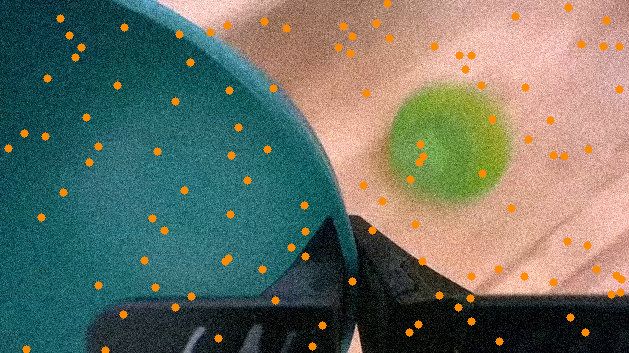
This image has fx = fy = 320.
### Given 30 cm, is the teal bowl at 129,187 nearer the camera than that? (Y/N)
Y

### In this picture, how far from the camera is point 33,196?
Roughly 12.4 cm from the viewpoint.

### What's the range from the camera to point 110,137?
It's about 11.9 cm away.

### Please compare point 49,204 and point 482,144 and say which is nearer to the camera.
It looks like point 49,204 is nearer.

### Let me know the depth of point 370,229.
Its depth is about 9.4 cm.

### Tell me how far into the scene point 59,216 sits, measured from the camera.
That's 12.9 cm.

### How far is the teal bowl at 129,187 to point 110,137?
2.1 cm

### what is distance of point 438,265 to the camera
That's 33.2 cm.

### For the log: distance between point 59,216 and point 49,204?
It comes to 0.6 cm.

